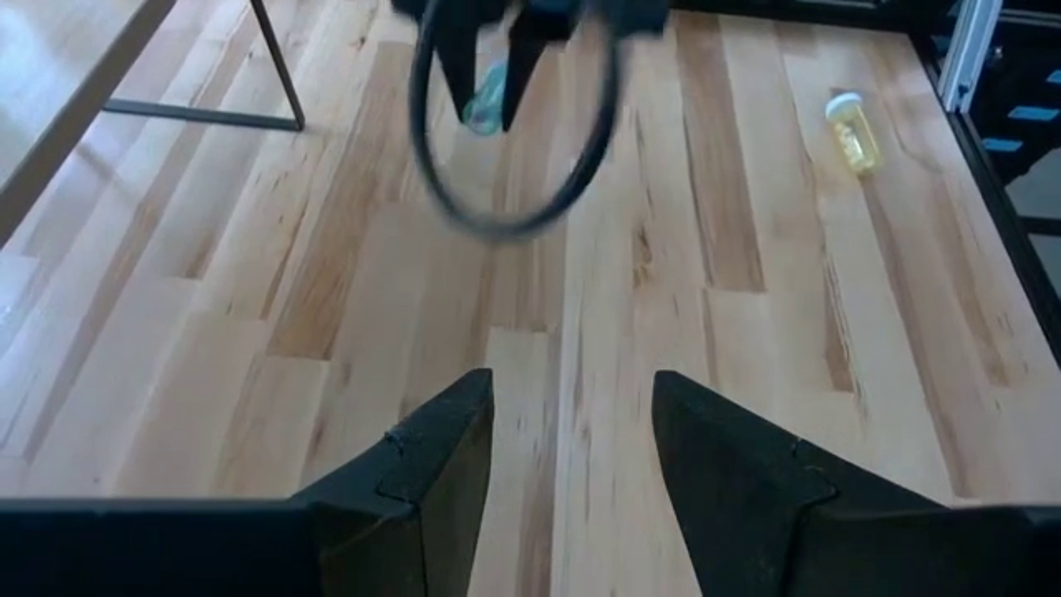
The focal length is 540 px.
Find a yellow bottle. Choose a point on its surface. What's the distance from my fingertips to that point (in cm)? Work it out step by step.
Where the fingertips would meet: at (583, 396), depth ≈ 11.0 cm
Yellow bottle: at (854, 130), depth ≈ 41.8 cm
Forward = object depth − fingertip depth = 41.8 − 11.0 = 30.8 cm
Right of the fingertips ≈ 24.2 cm
Down from the fingertips ≈ -15.5 cm
Straight-line distance = √(forward² + right² + down²) = √(30.8² + 24.2² + (-15.5)²) = 42.1 cm
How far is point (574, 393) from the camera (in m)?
0.30
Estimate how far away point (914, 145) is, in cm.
42.7
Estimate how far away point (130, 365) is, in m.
0.29
